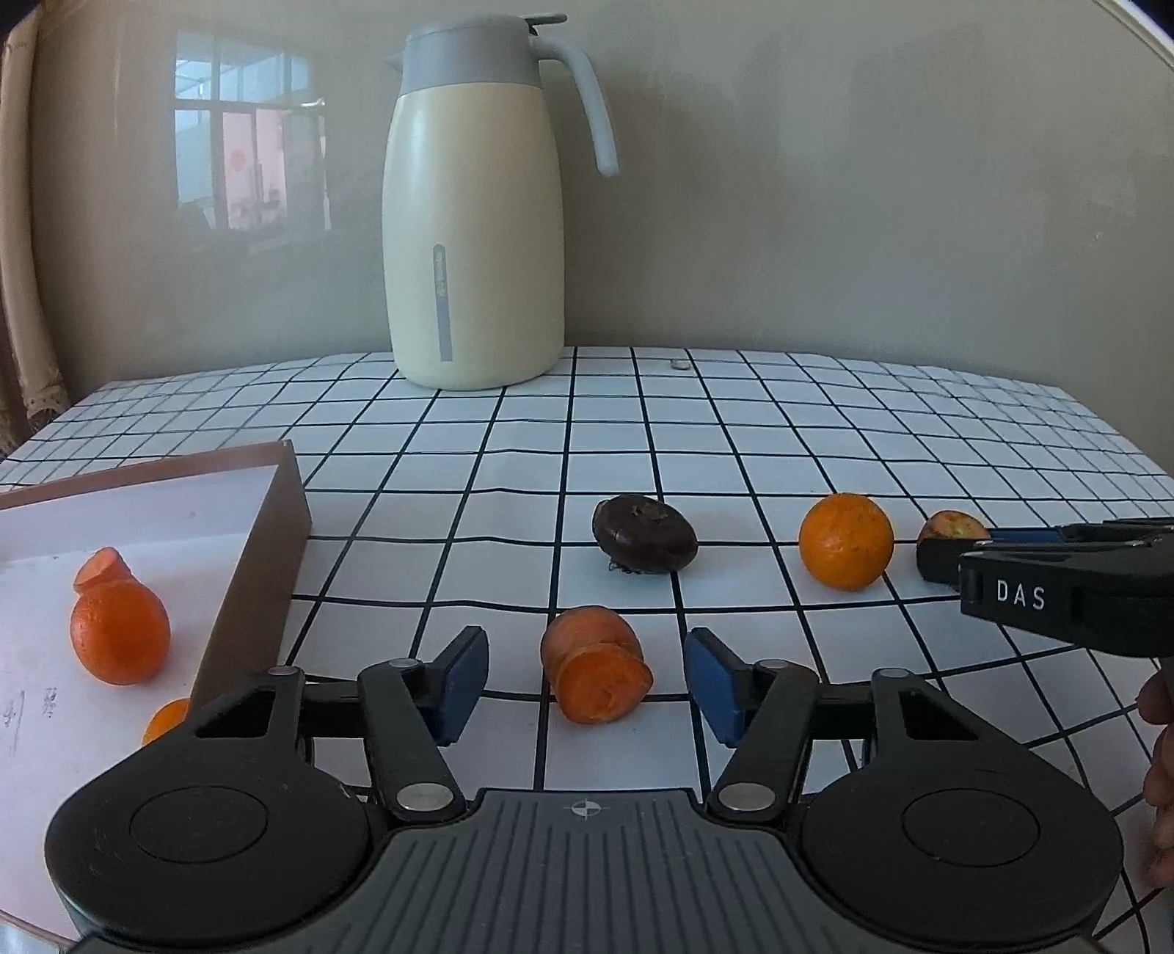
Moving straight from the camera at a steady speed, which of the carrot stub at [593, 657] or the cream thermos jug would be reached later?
the cream thermos jug
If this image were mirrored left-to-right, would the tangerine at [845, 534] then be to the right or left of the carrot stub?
left
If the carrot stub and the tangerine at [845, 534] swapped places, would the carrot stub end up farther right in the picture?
yes
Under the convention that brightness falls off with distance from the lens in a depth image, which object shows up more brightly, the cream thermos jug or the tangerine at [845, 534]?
the tangerine
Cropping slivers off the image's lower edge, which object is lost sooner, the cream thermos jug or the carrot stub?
the carrot stub
